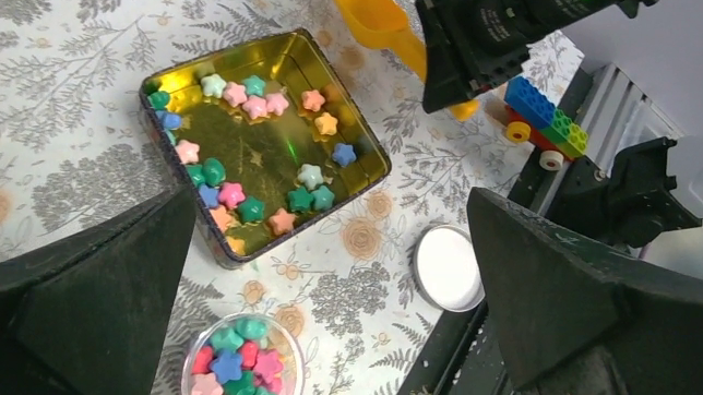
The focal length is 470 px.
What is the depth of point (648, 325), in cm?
6.3
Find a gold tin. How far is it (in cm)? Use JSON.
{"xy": [262, 147], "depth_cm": 44.8}
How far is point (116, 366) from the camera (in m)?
0.098
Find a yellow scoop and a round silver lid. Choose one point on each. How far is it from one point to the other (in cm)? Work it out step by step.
Yellow scoop: pixel (374, 16), depth ≈ 51.8 cm
Round silver lid: pixel (445, 267), depth ≈ 47.6 cm
Gap across the image ≈ 27.4 cm
Depth gap = 51.8 - 47.6 = 4.2 cm
Distance = √(gap across the image² + depth gap²) = √(27.4² + 4.2²) = 27.7 cm
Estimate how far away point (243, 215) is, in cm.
40.5
